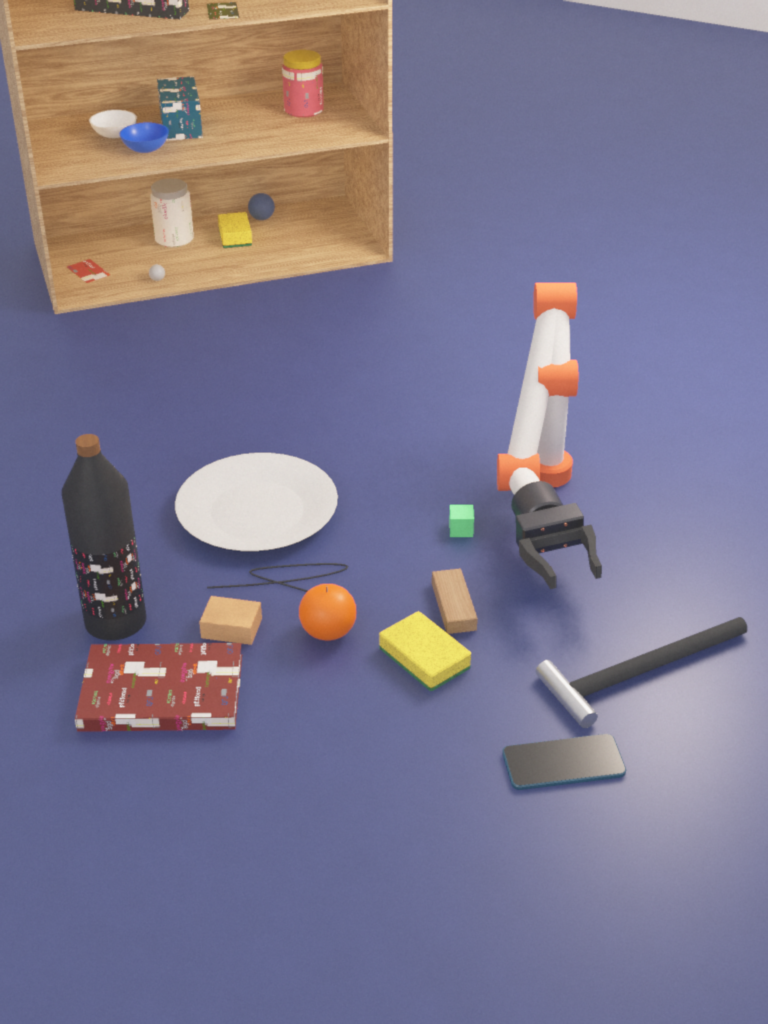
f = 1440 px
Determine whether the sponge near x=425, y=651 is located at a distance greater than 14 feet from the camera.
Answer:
no
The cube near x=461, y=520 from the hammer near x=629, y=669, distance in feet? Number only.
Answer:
1.2
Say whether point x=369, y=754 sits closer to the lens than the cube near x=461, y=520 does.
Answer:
yes
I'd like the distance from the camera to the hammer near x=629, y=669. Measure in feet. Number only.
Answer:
6.3
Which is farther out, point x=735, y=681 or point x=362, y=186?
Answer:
point x=362, y=186
